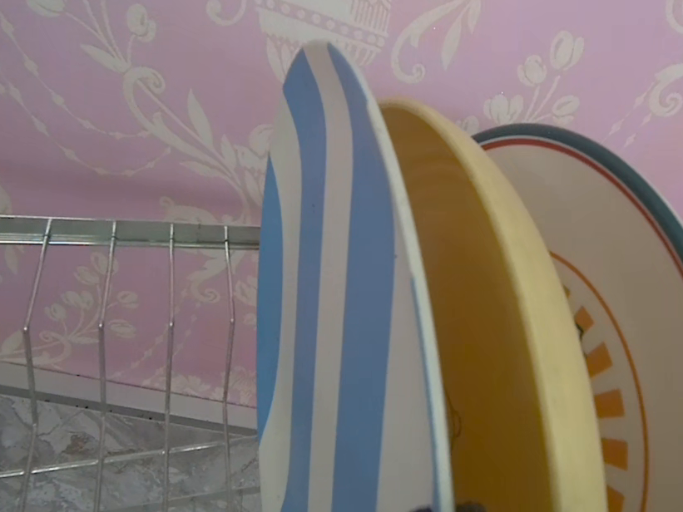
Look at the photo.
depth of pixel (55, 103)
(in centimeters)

40.9 centimeters

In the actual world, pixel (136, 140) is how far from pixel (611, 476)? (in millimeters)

367 millimeters

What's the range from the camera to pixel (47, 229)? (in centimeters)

25.9 centimeters

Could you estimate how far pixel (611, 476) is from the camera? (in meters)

0.159 meters

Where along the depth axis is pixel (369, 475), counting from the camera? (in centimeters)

12.8 centimeters

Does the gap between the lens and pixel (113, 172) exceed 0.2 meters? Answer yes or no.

Yes

